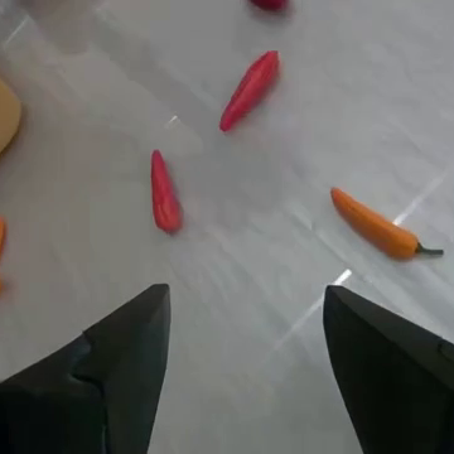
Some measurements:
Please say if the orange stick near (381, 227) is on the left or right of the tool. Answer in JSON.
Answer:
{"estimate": "right"}
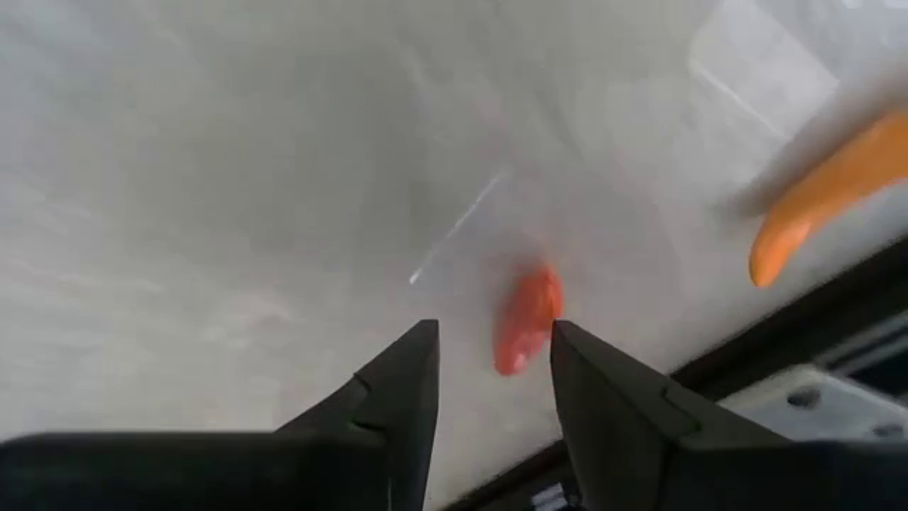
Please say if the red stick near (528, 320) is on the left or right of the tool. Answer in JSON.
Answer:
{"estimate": "right"}
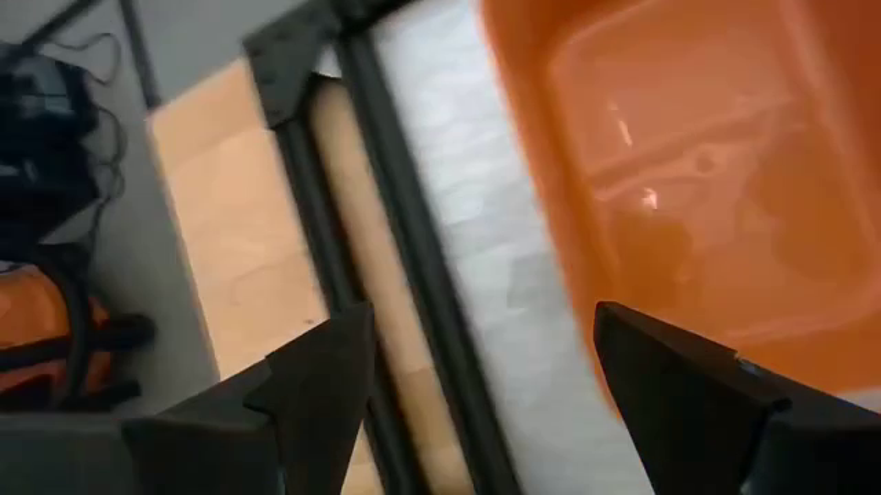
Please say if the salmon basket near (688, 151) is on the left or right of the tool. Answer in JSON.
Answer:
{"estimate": "right"}
